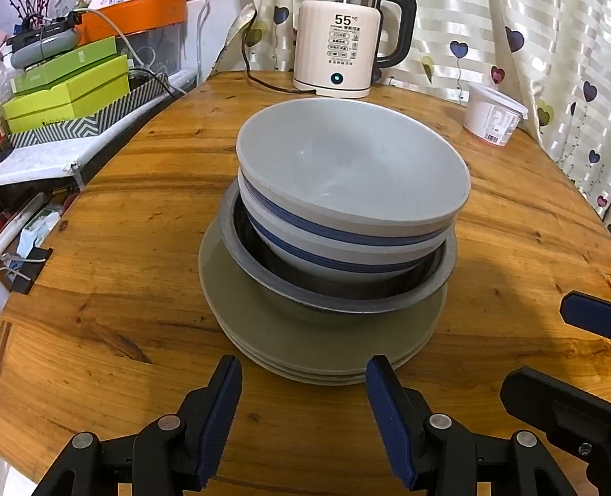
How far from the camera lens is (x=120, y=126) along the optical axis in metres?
0.412

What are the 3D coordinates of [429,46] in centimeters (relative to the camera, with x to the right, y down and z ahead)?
(29.1, -48.9, 56.7)

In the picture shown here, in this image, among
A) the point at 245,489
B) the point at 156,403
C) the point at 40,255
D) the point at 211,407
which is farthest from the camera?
the point at 40,255

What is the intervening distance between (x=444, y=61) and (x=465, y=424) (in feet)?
2.486

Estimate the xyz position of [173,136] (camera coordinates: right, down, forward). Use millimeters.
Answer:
(-169, -148, 352)

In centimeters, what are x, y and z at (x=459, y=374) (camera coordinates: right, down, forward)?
(9.9, 7.8, 16.4)

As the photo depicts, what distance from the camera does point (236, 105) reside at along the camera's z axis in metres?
0.434

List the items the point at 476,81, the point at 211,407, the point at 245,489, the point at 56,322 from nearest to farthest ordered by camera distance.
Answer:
the point at 211,407
the point at 245,489
the point at 56,322
the point at 476,81

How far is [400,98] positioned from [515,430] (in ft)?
1.950

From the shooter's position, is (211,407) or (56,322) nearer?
(211,407)

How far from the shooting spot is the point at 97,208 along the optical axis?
250 millimetres

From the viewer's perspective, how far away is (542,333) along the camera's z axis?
189 millimetres

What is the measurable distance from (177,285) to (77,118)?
1.315 ft

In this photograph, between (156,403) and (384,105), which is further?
(384,105)

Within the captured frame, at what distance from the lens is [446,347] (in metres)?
0.178

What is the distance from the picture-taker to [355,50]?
434mm

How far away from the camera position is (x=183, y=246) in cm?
22.1

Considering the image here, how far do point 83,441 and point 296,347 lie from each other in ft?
0.332

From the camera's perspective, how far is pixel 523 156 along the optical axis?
45.4 cm

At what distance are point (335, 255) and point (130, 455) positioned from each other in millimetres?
97

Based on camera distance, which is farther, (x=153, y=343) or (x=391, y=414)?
(x=153, y=343)

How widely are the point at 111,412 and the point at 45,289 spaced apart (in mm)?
131

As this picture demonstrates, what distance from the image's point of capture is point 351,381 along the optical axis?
0.143m
